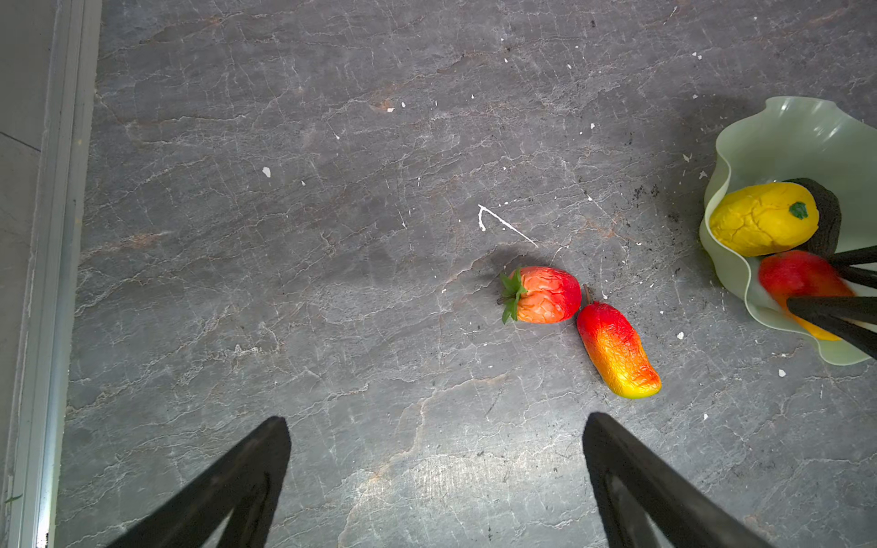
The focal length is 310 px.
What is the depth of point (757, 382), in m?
0.304
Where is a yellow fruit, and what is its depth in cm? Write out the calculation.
Location: (765, 218)
Opposite edges: (758, 185), (770, 253)
Size in the image = sqrt((770 - 758)^2 + (253 - 185)^2) = 69 px
Real size ≈ 6.0 cm
Distance from the camera = focal length * real size / size in the image = 310 * 6.0 / 69 = 27.0 cm
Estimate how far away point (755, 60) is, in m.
0.371
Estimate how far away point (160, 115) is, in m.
0.281
